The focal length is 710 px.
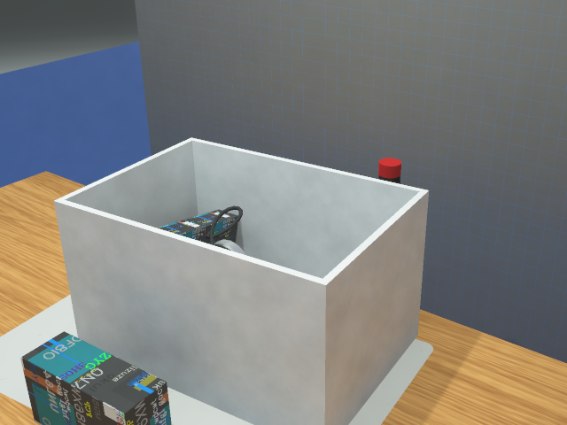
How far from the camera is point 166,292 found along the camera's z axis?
825mm

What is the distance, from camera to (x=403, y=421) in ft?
2.719

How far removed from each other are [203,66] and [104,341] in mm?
798

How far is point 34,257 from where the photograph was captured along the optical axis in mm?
1202

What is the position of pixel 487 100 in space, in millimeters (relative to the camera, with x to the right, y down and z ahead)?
(341, -187, 1176)

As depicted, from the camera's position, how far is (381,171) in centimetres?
93.8

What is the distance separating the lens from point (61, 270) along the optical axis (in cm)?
116.1

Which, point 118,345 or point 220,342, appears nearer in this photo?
point 220,342

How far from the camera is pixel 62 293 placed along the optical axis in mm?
1098

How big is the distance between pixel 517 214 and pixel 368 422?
551mm

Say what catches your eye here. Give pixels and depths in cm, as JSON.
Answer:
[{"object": "box", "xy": [90, 387], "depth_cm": 75.7}]

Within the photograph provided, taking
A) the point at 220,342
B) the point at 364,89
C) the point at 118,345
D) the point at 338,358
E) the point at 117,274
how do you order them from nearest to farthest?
1. the point at 338,358
2. the point at 220,342
3. the point at 117,274
4. the point at 118,345
5. the point at 364,89

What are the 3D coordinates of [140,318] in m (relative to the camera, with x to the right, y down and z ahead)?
(-0.173, 0.128, 0.871)

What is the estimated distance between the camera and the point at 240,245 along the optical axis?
1.088 m

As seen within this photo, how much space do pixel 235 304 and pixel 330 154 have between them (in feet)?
2.326

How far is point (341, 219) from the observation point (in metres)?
0.964

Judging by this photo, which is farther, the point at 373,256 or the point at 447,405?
the point at 447,405

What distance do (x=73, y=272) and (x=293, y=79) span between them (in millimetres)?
675
